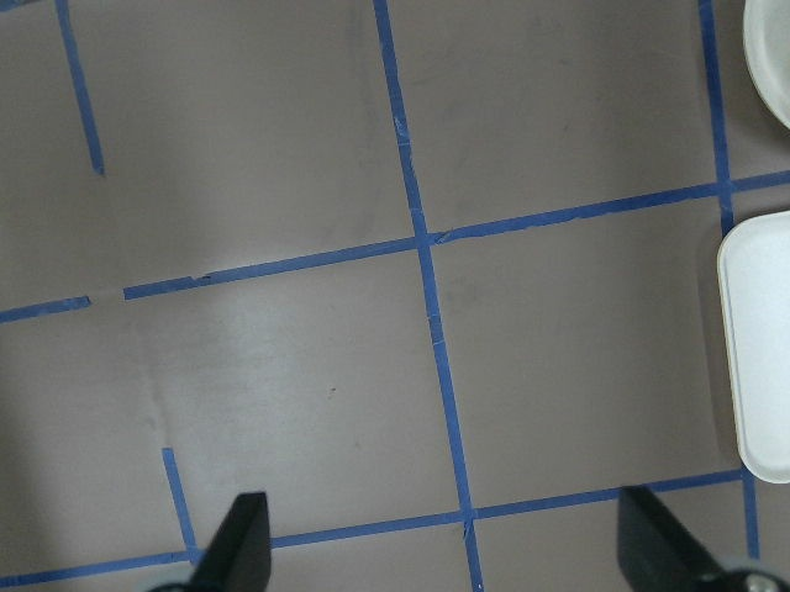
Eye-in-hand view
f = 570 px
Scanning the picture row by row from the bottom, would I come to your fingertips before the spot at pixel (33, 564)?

no

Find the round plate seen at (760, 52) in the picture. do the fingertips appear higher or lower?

lower

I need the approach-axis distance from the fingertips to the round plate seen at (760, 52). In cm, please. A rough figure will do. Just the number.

28

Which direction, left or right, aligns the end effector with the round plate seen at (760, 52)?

right

